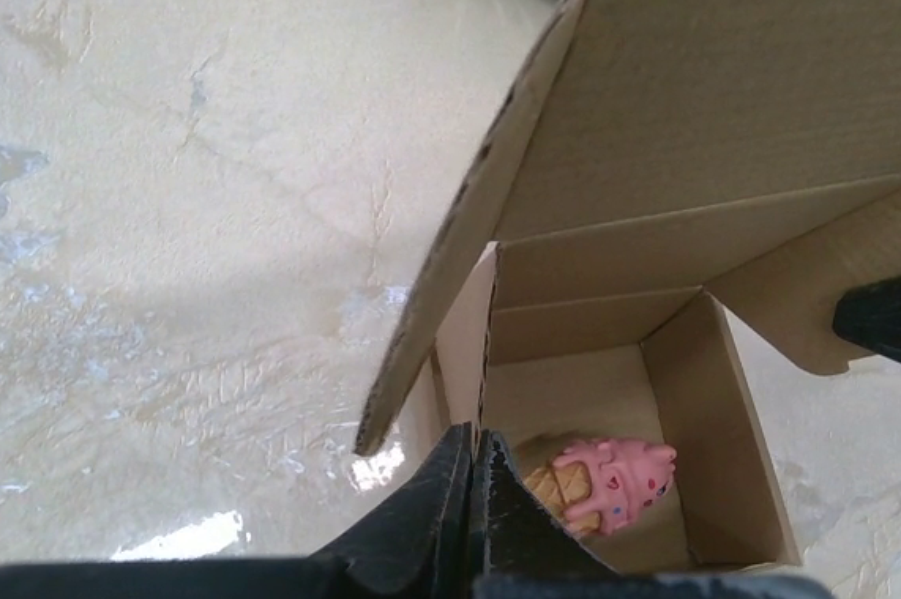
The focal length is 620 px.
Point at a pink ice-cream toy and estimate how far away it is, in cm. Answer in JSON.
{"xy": [631, 472], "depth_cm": 22.3}
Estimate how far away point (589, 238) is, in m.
0.137
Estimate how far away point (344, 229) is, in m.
0.270
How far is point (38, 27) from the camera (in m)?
0.268
